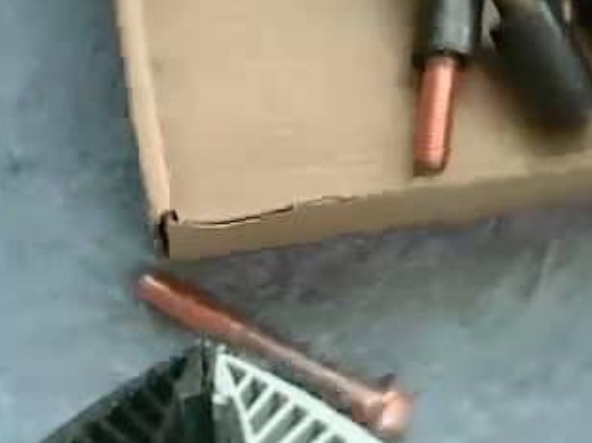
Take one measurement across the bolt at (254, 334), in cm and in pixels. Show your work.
True size ≈ 7.8 cm
Opposite edges: (146, 274), (407, 419)
Size in pixels = √((407 - 146)² + (419 - 274)²) = 299 px
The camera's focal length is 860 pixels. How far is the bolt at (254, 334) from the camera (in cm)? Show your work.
Distance from the camera = focal length · true size / size in pixels = 860 · 7.8 / 299 = 22.4 cm
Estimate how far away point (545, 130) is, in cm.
24.0
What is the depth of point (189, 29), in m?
0.242
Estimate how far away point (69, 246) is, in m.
0.230
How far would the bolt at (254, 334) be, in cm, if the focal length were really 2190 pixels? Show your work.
Distance from the camera = focal length · true size / size in pixels = 2190 · 7.8 / 299 = 57.1 cm
